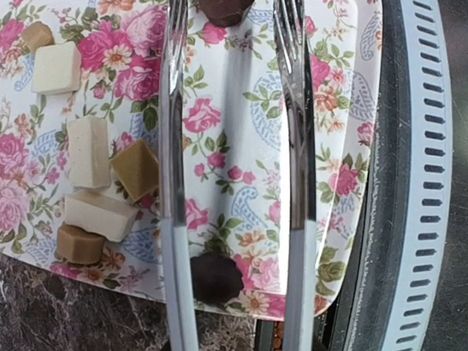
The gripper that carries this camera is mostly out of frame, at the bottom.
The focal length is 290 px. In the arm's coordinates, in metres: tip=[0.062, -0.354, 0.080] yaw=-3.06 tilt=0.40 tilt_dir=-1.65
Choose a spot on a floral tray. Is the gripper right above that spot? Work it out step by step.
Floral tray: at (115, 18)
Going straight down, the gripper lands at: (235, 295)
Gap right in the image ~ -0.069 m
Gap up in the image ~ 0.154 m
Image right, in the arm's axes = (cos(yaw), sin(yaw)) = (cos(-3.06), sin(-3.06)) = (-0.997, -0.082)
Image up, in the arm's axes = (-sin(yaw), cos(yaw)) = (0.082, -0.997)
Move = gap right * image right + gap up * image up = -0.069 * (-0.997, -0.082) + 0.154 * (0.082, -0.997) = (0.081, -0.148) m
Target = tip + move = (0.062, -0.354) + (0.081, -0.148) = (0.143, -0.502) m
Distance to move = sqrt(0.081**2 + (-0.148)**2) = 0.169 m
Lined up (within 0.02 m)? 0.169 >= 0.02, so no
